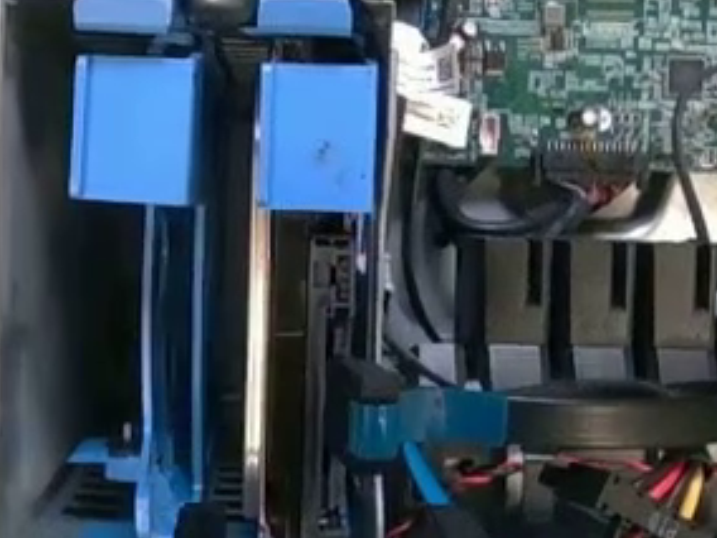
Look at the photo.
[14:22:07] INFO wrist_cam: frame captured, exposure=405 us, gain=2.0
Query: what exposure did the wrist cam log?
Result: 405 us
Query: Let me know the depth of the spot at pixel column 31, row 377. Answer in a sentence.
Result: As far as I can tell, the spot at pixel column 31, row 377 is 0.212 m from the camera.
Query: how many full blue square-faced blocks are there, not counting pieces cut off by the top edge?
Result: two
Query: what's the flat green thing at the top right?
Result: a circuit board
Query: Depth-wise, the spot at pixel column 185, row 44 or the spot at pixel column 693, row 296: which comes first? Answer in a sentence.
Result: Between the spot at pixel column 185, row 44 and the spot at pixel column 693, row 296, the one that comes first in depth is the spot at pixel column 185, row 44.
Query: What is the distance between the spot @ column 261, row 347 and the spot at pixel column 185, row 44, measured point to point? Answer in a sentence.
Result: Between the spot @ column 261, row 347 and the spot at pixel column 185, row 44, the distance is 0.061 m.
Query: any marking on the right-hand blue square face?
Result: a small dark smudge
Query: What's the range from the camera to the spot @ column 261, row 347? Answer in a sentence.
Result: Relative to the camera, the spot @ column 261, row 347 sits at a depth of 0.190 m.
